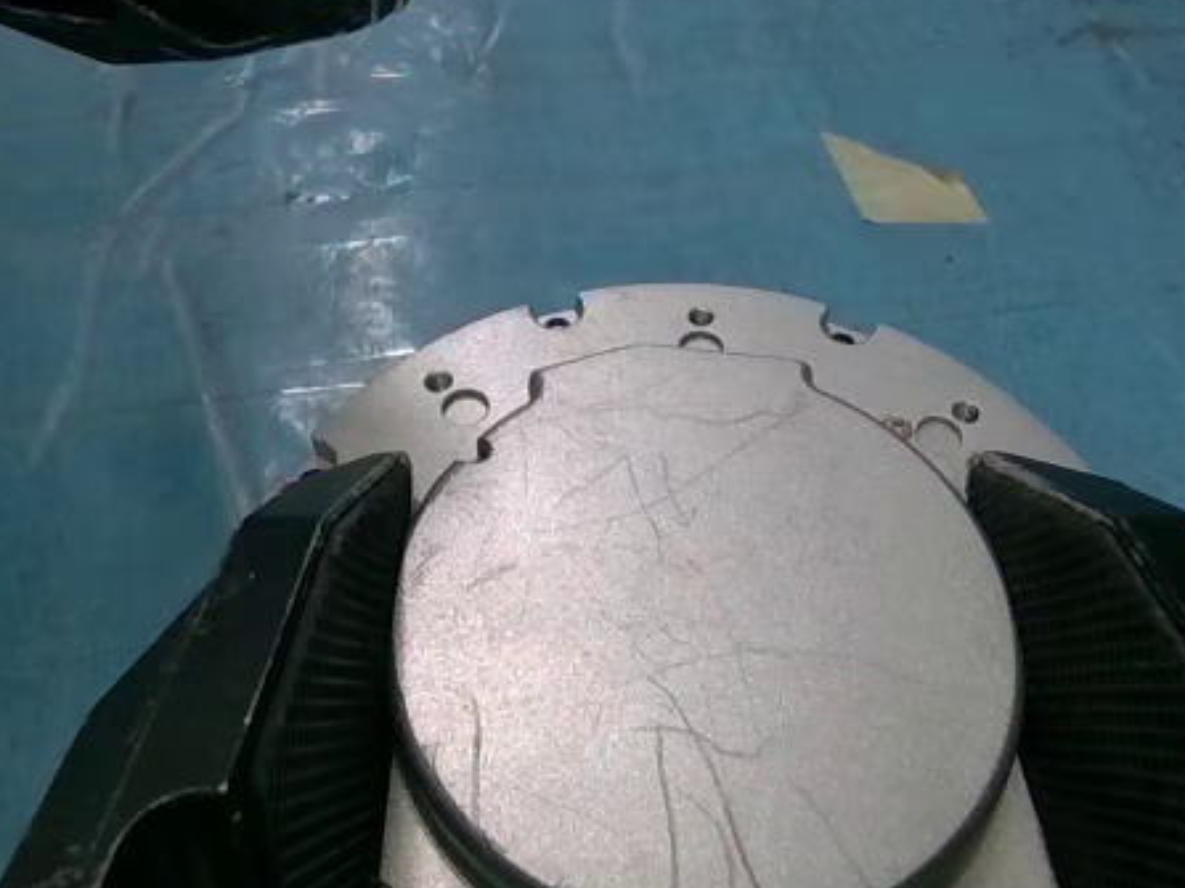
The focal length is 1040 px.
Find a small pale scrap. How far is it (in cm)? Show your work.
Position in the image: (892, 189)
Endpoints: (841, 173), (985, 219)
Apparent size = √((985 − 841)² + (219 − 173)²) = 151 px
Actual size ≈ 2.9 cm
Distance = focal length × actual size / apparent size = 1040 × 2.9 / 151 = 20.0 cm
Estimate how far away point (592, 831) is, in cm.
7.4
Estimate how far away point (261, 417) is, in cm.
15.8
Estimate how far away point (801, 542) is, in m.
0.09
